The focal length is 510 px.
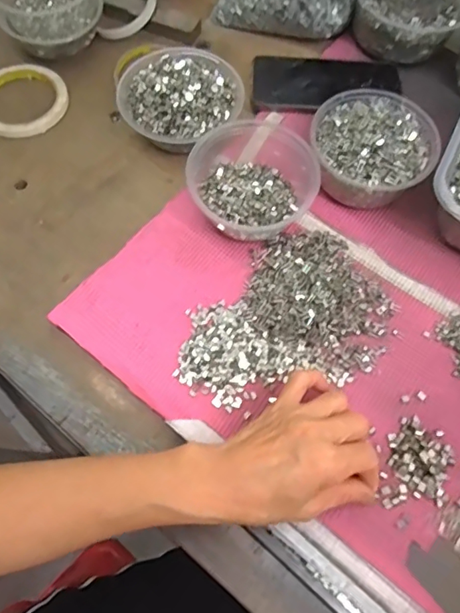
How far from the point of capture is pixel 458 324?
1.458ft

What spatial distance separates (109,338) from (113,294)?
0.04 meters

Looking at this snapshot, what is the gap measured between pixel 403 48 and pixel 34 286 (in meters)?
0.46

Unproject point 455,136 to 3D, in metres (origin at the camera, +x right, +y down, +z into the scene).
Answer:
(0.194, -0.147, 0.436)

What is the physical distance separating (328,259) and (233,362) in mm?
131

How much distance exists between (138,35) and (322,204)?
11.99 inches

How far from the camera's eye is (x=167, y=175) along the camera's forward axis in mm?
513

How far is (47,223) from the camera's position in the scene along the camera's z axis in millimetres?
489

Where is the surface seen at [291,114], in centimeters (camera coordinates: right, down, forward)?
(6.5, -20.7, 53.9)

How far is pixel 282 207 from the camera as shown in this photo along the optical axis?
1.546 ft

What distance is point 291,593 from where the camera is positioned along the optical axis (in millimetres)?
376

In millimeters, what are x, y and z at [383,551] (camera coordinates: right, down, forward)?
(112, 179, 377)

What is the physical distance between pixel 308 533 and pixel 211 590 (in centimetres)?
23.3

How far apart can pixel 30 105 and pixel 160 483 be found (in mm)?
437

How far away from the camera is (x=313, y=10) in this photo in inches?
21.63

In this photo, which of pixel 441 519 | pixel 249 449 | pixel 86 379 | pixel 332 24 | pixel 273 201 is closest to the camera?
pixel 249 449

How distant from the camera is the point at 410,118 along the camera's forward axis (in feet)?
1.53

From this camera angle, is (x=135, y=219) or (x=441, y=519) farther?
(x=135, y=219)

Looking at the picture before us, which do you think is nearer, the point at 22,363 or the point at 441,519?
the point at 441,519

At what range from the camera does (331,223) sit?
1.602 feet

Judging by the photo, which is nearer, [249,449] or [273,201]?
[249,449]

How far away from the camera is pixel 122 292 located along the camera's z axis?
17.82 inches

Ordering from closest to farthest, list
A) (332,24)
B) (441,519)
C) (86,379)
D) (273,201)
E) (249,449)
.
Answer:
1. (249,449)
2. (441,519)
3. (86,379)
4. (273,201)
5. (332,24)
